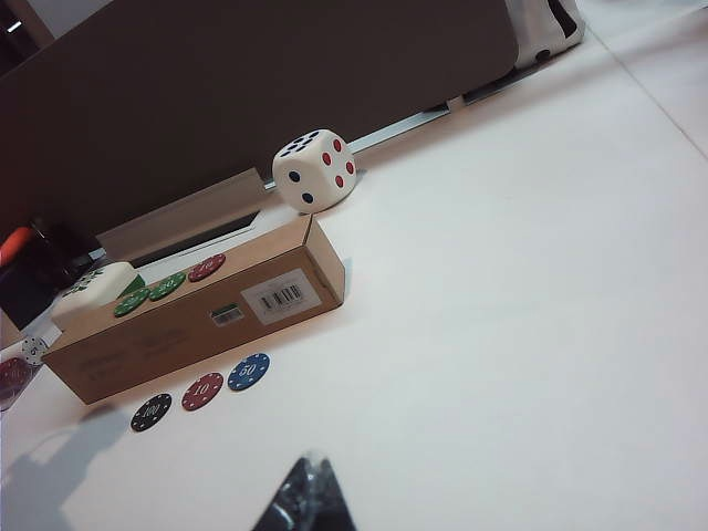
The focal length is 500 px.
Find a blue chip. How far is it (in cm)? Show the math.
Position in the image: (249, 371)
Opposite edges: (229, 388), (267, 356)
Size in the image = √((267 − 229)² + (388 − 356)²) = 50 px
Actual size ≈ 3.9 cm
Distance from the camera = focal length × actual size ÷ size in the image = 500 × 3.9 ÷ 50 = 39.0 cm
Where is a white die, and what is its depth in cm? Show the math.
Position in the image: (315, 168)
Opposite edges: (280, 193), (350, 151)
Size in the image = √((350 − 280)² + (193 − 151)²) = 82 px
Actual size ≈ 10.9 cm
Distance from the camera = focal length × actual size ÷ size in the image = 500 × 10.9 ÷ 82 = 66.5 cm
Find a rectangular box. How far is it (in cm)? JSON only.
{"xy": [167, 337], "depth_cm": 46.1}
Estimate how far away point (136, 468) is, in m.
0.382
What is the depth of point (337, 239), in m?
0.555
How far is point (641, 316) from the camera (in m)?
0.278
